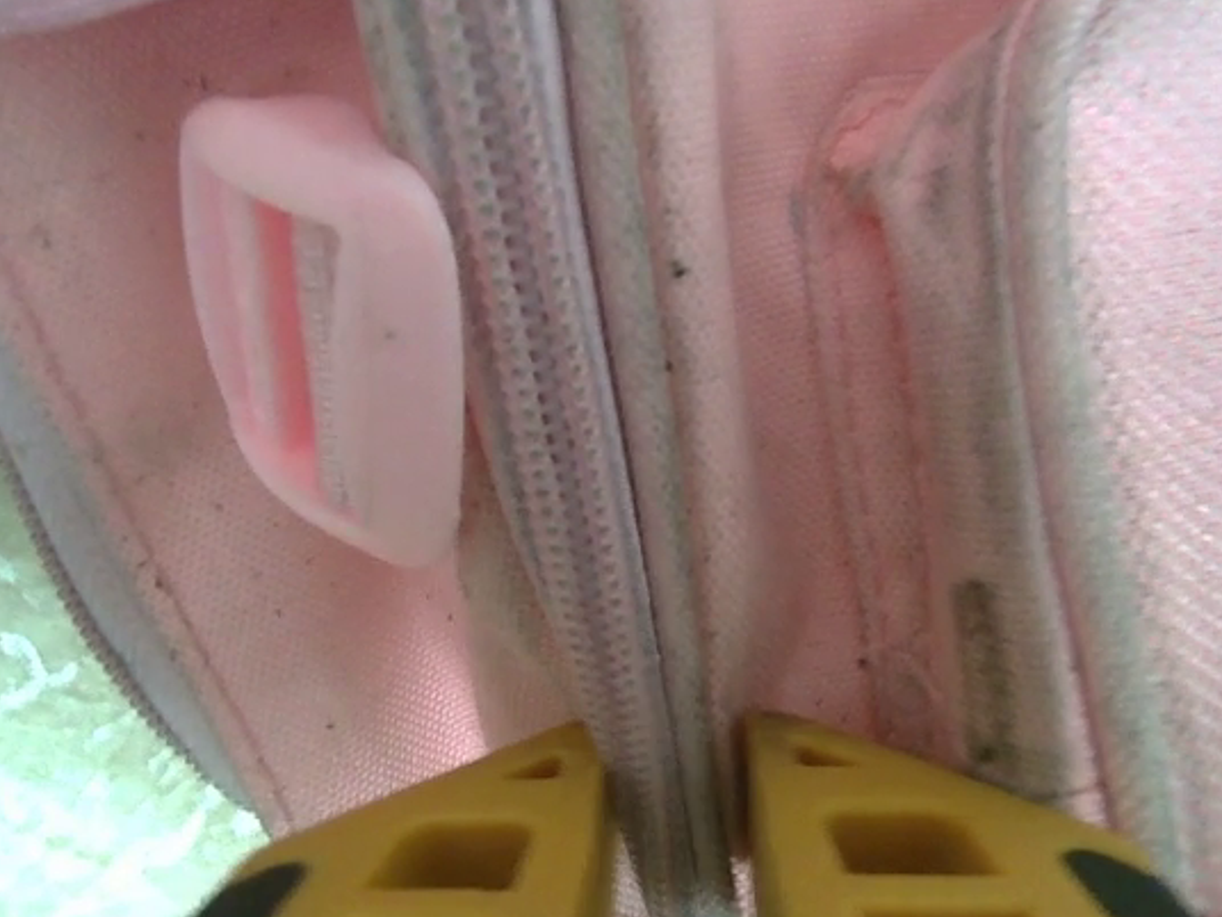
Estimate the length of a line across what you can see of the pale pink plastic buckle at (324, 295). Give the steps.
True size ≈ 4.3 cm
Edge pixels: (301, 97), (354, 545)
Size in the image = sqrt((354 - 301)^2 + (545 - 97)^2) = 451 px
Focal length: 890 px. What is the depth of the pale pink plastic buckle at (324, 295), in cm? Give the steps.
Depth = focal length * true size / size in the image = 890 * 4.3 / 451 = 8.5 cm
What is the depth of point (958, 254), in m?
0.074
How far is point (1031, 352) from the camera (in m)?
0.071
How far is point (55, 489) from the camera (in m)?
0.097
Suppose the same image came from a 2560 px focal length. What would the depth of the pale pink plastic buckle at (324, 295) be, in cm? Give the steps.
Depth = focal length * true size / size in the image = 2560 * 4.3 / 451 = 24.4 cm
